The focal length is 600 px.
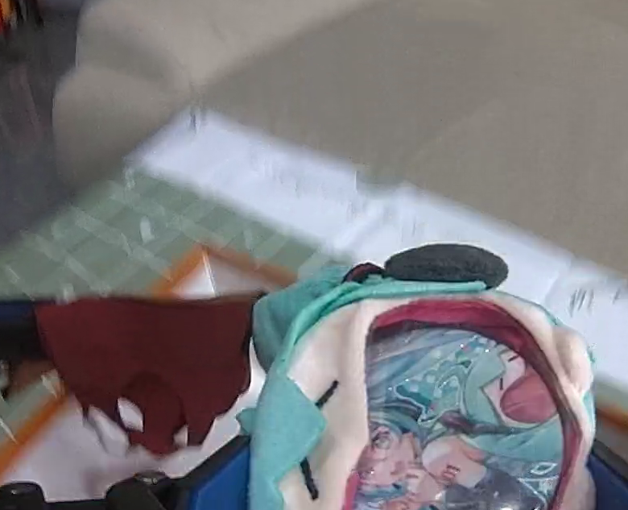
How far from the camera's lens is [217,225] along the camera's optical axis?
1.762 feet

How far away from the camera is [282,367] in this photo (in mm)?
138

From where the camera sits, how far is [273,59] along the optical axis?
2.693ft

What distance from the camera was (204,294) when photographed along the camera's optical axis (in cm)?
35.2

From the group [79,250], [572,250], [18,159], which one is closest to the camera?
[572,250]

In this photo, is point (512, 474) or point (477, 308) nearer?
point (512, 474)

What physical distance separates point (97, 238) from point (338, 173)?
239 millimetres

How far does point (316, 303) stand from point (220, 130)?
55.6 centimetres

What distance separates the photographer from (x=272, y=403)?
0.432ft

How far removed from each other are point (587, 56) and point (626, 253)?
1.395ft

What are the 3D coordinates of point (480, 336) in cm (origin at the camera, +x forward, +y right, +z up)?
(13.6, 3.9, -1.9)

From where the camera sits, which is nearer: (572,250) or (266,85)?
(572,250)

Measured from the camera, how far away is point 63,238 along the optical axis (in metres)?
0.55

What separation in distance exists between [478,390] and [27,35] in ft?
8.97

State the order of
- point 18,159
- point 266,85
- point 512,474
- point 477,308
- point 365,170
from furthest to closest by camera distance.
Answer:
point 18,159 → point 266,85 → point 365,170 → point 477,308 → point 512,474

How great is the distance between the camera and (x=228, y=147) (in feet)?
2.10

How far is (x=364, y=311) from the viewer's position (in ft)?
0.46

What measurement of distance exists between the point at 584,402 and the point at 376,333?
5.1cm

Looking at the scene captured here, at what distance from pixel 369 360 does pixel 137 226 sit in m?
0.45

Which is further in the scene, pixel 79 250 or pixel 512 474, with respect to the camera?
pixel 79 250

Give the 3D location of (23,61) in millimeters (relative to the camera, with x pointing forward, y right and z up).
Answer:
(2065, -1144, 751)

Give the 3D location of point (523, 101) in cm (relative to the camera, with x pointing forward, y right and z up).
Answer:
(66.9, 24.2, 18.5)

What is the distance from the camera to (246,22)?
2.845ft
